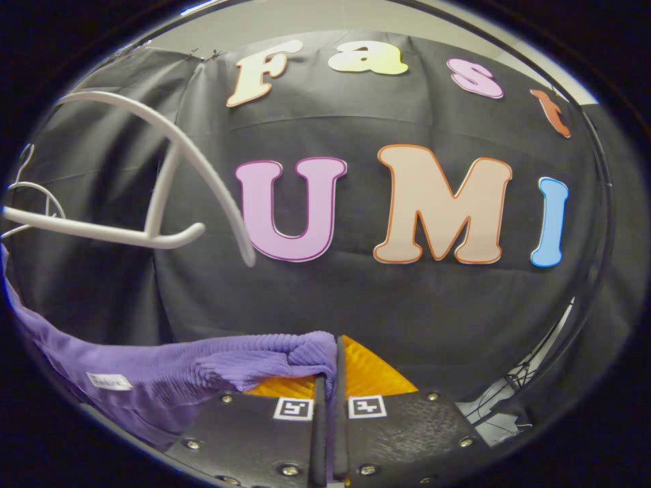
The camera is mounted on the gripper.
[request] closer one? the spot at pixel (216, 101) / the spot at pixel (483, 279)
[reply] The spot at pixel (483, 279).
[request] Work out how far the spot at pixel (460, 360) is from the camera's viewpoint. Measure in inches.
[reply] Roughly 17.9 in.
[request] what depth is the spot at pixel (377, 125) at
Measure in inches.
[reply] Roughly 16.8 in.
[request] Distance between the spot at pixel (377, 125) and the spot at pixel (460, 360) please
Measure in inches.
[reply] Roughly 29.8 in.
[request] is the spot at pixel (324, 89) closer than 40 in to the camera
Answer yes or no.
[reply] Yes.
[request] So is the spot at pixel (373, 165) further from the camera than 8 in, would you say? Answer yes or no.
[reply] Yes.
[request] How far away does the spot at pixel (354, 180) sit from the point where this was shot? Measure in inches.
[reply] Roughly 18.0 in.
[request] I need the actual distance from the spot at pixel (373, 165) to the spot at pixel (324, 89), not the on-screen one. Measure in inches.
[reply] Roughly 12.0 in.
